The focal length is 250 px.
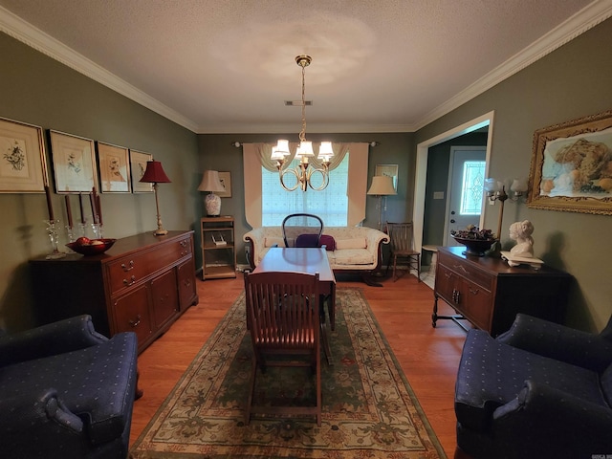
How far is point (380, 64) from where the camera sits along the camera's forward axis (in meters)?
2.20

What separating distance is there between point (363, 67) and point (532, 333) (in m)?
2.35

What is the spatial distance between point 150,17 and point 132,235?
2.02 metres

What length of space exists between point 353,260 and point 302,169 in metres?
1.91

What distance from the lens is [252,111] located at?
3537 mm

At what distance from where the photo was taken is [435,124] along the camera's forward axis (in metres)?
3.54

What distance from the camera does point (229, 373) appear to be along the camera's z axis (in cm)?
197

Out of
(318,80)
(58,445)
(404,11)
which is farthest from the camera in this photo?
(318,80)

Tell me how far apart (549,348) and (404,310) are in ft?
5.28

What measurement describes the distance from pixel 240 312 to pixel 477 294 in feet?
7.77

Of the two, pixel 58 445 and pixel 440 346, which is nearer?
pixel 58 445

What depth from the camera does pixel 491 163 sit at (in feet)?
8.12

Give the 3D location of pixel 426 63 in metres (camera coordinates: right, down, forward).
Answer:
(1.04, -1.43, 2.18)

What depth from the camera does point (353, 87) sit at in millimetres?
2719

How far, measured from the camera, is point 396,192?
167 inches

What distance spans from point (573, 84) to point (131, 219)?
3968 mm

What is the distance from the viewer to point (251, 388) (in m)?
1.62

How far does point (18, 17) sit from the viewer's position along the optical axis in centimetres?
161

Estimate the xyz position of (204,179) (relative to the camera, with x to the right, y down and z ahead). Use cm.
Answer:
(-163, -80, 402)

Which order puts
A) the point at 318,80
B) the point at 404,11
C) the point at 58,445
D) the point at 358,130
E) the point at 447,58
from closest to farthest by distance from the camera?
the point at 58,445, the point at 404,11, the point at 447,58, the point at 318,80, the point at 358,130

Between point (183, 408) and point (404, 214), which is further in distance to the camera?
point (404, 214)

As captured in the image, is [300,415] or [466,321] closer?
[300,415]

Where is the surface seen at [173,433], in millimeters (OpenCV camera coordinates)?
(-772, 1190, 1467)
